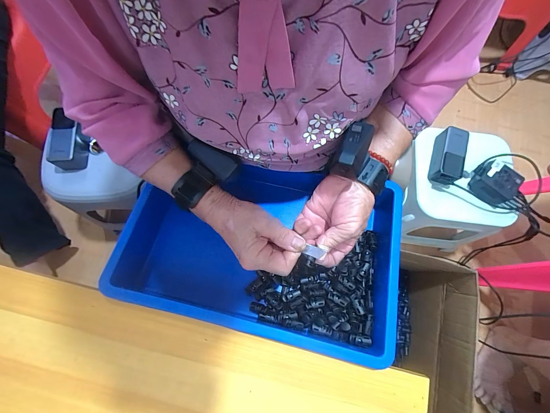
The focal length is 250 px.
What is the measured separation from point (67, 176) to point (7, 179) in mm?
214

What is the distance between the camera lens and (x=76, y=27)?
21.5 cm

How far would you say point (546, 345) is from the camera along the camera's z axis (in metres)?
0.589

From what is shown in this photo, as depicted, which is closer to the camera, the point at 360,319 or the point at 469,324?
the point at 360,319

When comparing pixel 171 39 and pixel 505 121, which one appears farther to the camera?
pixel 505 121

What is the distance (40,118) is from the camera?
29.78 inches

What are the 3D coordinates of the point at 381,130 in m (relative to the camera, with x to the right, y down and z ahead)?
(0.135, -0.095, 0.320)

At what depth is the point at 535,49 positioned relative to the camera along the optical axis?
0.984m

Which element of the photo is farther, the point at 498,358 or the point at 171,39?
the point at 498,358

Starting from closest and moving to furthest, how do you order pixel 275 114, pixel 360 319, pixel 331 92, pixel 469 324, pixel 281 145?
pixel 331 92 < pixel 275 114 < pixel 281 145 < pixel 360 319 < pixel 469 324

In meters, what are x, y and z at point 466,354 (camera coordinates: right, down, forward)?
(0.384, 0.296, 0.507)

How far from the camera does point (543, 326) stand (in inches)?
34.62

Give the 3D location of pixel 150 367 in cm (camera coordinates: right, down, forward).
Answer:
(-14.5, 18.9, 29.8)

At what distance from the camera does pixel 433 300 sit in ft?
2.092

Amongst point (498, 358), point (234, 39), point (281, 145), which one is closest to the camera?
point (234, 39)

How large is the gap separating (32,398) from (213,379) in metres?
0.209

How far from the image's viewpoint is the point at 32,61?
71.2 cm

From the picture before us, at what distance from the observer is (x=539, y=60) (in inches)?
38.92

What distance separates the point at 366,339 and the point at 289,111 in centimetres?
29.7

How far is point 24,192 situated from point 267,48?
2.682 ft

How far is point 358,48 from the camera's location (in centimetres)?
22.5

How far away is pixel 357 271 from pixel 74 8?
0.410m

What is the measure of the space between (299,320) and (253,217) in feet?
0.517
